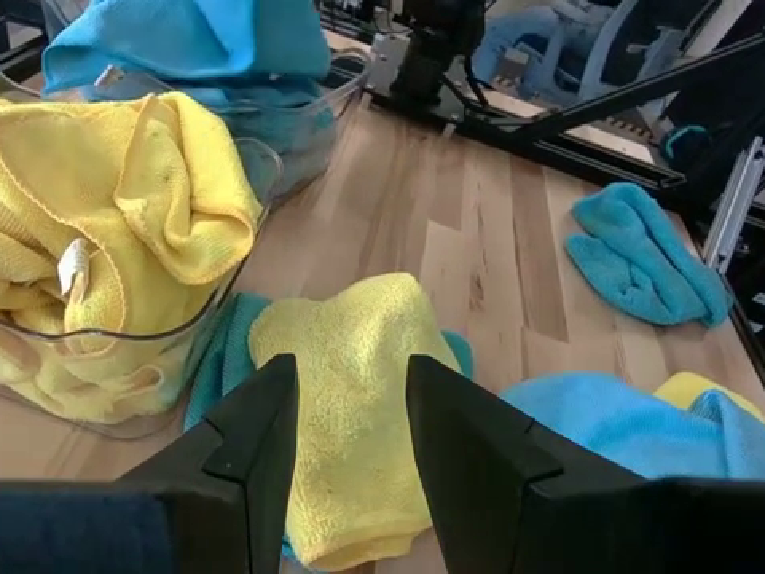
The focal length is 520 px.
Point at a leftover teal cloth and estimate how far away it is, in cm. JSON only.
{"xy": [635, 262], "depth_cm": 48.7}
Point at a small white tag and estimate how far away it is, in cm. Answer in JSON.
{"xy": [72, 265], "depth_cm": 19.9}
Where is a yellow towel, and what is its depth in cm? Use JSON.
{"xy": [351, 335], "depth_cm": 28.6}
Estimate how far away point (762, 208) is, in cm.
64.9
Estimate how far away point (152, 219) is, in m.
0.22
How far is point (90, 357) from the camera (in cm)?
21.6
